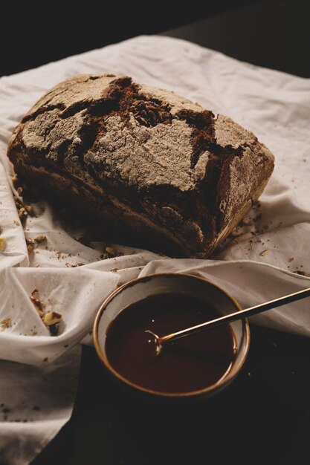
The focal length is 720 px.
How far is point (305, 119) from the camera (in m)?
0.82
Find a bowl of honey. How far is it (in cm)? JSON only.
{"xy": [162, 319], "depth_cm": 52.2}
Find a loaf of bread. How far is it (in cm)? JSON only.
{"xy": [141, 163], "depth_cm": 60.3}
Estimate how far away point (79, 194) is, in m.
0.66
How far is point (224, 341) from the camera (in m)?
0.51
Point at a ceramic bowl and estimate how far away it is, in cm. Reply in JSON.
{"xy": [172, 286], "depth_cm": 54.2}
